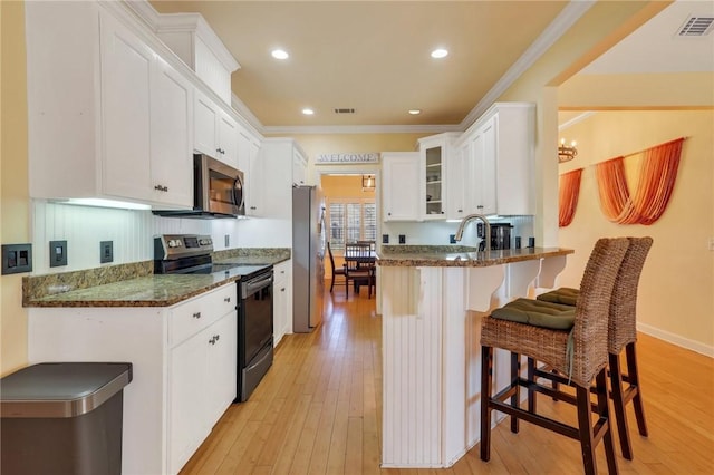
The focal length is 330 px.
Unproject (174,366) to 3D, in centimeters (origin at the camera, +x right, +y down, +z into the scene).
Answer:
(-82, 58, 149)

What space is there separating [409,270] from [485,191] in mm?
1815

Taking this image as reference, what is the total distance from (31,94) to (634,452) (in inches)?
136

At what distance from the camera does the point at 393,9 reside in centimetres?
226

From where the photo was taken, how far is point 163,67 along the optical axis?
1.85 metres

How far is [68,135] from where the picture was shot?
1.43 m

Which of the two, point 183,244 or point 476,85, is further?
point 476,85

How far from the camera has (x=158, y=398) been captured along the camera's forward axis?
1410 mm

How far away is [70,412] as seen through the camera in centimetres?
110

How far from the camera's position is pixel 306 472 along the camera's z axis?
1665mm

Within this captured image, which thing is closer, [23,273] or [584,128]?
[23,273]

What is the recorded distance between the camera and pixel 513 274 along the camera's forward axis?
7.13ft

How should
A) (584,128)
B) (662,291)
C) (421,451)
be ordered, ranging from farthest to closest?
1. (584,128)
2. (662,291)
3. (421,451)

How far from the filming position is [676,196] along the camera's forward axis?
3.42 meters

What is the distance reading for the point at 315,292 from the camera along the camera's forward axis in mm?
3992

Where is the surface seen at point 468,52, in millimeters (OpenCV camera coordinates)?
(953, -1584, 2836)

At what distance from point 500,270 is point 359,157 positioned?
11.1 feet

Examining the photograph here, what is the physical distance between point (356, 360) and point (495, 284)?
177cm

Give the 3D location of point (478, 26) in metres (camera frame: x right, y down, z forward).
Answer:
(0.90, -1.57, 2.46)

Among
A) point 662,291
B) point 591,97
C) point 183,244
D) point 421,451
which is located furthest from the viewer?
point 662,291

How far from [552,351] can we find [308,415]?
5.04 feet

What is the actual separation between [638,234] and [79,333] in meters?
5.11
